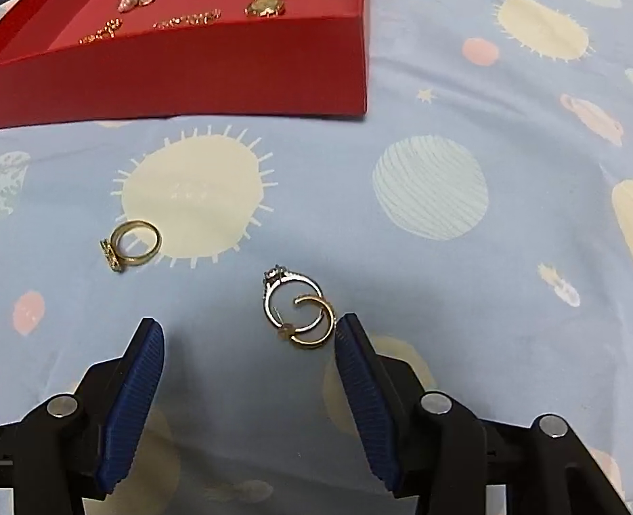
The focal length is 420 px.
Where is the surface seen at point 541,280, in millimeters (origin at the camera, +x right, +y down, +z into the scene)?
(81, 10, 134)

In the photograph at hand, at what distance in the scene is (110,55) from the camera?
0.479 feet

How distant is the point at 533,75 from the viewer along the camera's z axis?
178 mm

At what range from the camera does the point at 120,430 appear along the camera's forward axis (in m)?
0.075

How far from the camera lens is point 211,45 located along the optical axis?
5.53 inches

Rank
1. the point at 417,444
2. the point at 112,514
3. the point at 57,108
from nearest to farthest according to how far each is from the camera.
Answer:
the point at 417,444, the point at 112,514, the point at 57,108

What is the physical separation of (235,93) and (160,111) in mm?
41

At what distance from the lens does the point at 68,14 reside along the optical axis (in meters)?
0.246

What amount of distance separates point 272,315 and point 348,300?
2.5 centimetres

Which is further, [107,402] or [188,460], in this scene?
[188,460]

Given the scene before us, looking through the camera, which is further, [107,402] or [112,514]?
[112,514]

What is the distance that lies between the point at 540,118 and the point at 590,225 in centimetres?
5.6

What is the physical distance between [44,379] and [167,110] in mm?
130

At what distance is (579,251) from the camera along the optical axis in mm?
136

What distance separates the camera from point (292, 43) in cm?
13.7

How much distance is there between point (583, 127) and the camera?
0.526 ft

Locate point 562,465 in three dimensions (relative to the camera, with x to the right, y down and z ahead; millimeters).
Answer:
(49, 40, 63)

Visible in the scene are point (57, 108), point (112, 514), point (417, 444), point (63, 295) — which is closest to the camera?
point (417, 444)

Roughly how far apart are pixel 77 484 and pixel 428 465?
0.065m

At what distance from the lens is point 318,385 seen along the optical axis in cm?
12.5

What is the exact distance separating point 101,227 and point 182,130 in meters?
0.057

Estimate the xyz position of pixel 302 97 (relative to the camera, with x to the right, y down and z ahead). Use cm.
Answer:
(-0.5, -6.5, 16.2)
